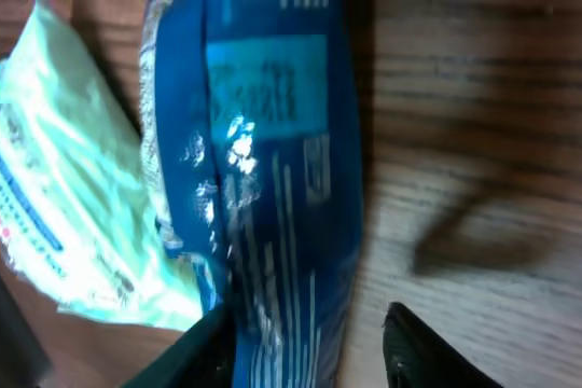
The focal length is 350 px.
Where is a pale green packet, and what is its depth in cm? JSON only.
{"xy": [54, 163], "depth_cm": 11.2}
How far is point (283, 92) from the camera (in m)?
0.065
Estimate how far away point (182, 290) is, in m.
0.134
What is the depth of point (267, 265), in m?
0.078
